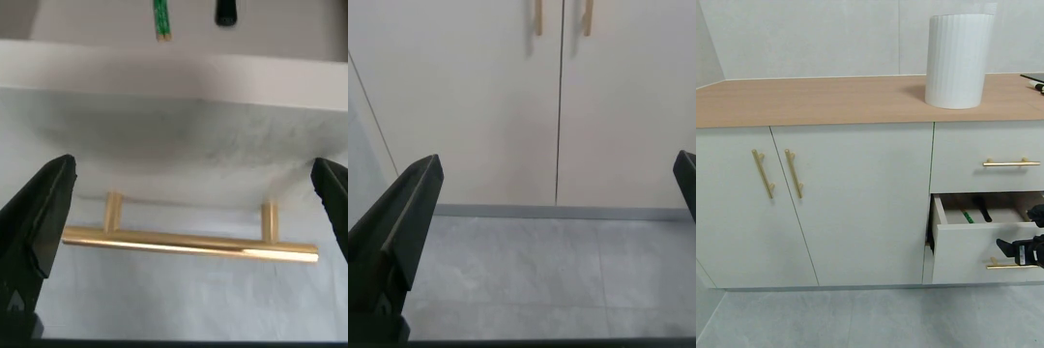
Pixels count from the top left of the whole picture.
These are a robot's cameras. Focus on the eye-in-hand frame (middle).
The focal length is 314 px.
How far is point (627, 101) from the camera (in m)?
0.633
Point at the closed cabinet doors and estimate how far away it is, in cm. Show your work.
Location: (518, 97)
Endpoints: (370, 102), (558, 102)
Size in pixels = 558 - 370 = 188 px
Real size ≈ 39.2 cm
Distance from the camera = focal length × real size / size in pixels = 314 × 39.2 / 188 = 65.5 cm
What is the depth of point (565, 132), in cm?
69.4
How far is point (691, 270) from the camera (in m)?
0.838
